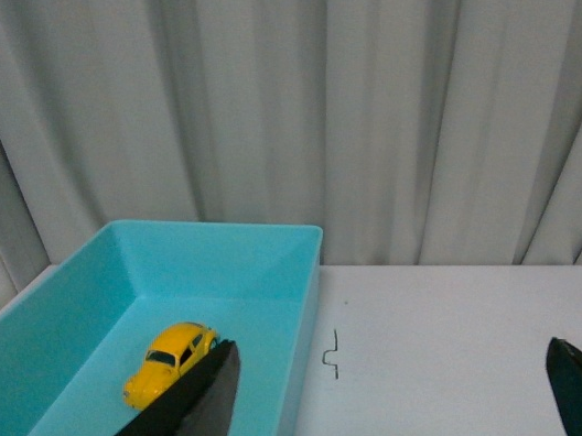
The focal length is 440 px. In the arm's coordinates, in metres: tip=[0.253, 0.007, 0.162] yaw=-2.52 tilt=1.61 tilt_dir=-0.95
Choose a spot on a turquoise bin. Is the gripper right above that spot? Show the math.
Turquoise bin: pixel (280, 312)
Spot straight below the gripper: below the picture
Offset right in the picture ≈ -0.078 m
Offset up in the picture ≈ 0.340 m
Picture right, in the arm's axes = (cos(yaw), sin(yaw)) = (cos(-2.52), sin(-2.52)) = (-0.813, -0.582)
Picture up, in the arm's axes = (-sin(yaw), cos(yaw)) = (0.582, -0.813)
Move = offset right × picture right + offset up × picture up = -0.078 × (-0.813, -0.582) + 0.340 × (0.582, -0.813) = (0.261, -0.231) m
Target = tip + move = (0.253, 0.007) + (0.261, -0.231) = (0.514, -0.224) m
Length of the move = √(0.261² + (-0.231)²) = 0.349 m
Lined up (within 0.02 m)? 0.349 ≥ 0.02, so no
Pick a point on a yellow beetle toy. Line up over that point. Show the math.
Yellow beetle toy: pixel (170, 361)
Spot straight below the gripper: below the picture
Offset right in the picture ≈ -0.161 m
Offset up in the picture ≈ 0.225 m
Picture right, in the arm's axes = (cos(yaw), sin(yaw)) = (cos(-2.52), sin(-2.52)) = (-0.813, -0.582)
Picture up, in the arm's axes = (-sin(yaw), cos(yaw)) = (0.582, -0.813)
Move = offset right × picture right + offset up × picture up = -0.161 × (-0.813, -0.582) + 0.225 × (0.582, -0.813) = (0.262, -0.089) m
Target = tip + move = (0.253, 0.007) + (0.262, -0.089) = (0.515, -0.082) m
Length of the move = √(0.262² + (-0.089)²) = 0.277 m
Lined up already (within 0.02 m)? 0.277 ≥ 0.02, so no
